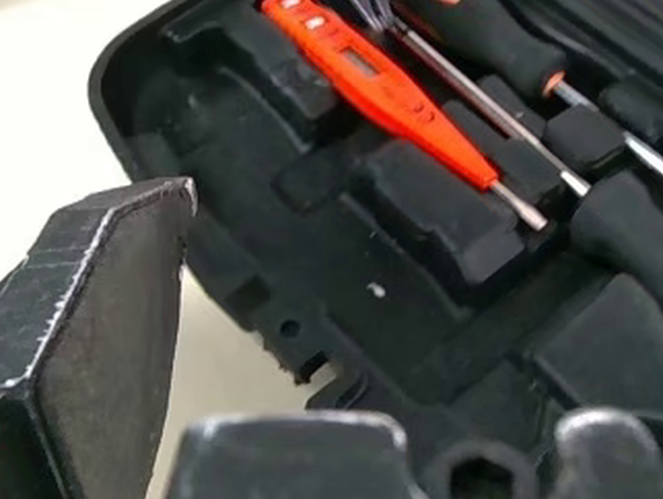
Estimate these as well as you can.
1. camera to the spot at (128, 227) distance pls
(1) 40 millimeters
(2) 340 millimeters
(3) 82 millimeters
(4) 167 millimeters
3
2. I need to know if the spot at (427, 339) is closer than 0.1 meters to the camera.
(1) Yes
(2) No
2
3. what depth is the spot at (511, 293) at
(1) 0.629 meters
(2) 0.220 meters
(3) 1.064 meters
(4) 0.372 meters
2
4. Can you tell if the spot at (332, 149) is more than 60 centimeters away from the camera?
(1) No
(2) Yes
1
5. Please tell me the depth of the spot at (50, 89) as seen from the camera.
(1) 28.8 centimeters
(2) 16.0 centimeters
1
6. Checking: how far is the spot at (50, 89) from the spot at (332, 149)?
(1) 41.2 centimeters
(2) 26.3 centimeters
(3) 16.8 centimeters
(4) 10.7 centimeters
4
